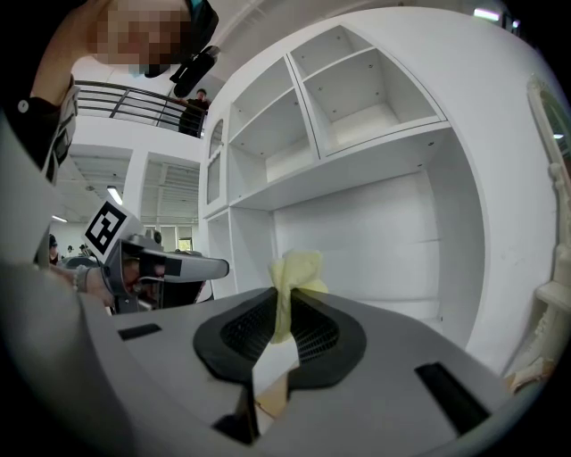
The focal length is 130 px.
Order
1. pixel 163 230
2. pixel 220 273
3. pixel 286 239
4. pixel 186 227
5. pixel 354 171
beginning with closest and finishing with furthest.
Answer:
1. pixel 220 273
2. pixel 354 171
3. pixel 286 239
4. pixel 163 230
5. pixel 186 227

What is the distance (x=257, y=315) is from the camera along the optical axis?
0.245 ft

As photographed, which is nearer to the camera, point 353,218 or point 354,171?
point 354,171

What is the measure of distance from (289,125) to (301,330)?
669mm

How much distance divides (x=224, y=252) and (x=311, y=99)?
82.5 centimetres

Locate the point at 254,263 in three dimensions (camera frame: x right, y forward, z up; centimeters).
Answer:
(-13.6, 58.8, -18.3)

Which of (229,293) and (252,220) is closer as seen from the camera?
(252,220)

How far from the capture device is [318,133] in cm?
29.2

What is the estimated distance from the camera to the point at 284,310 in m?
0.098

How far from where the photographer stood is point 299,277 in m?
0.104

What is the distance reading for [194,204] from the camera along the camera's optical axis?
3604 millimetres

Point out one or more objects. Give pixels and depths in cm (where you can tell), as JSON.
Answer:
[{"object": "yellow cloth", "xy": [293, 267], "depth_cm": 10.6}, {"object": "brown book", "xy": [267, 398]}]

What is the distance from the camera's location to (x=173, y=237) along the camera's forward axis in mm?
4665

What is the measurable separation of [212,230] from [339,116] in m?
0.855

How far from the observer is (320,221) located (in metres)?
0.568

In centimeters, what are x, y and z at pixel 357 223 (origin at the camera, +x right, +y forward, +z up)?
(27.5, 47.2, -0.1)

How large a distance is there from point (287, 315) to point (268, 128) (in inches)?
25.73

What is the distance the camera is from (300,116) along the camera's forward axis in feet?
1.537
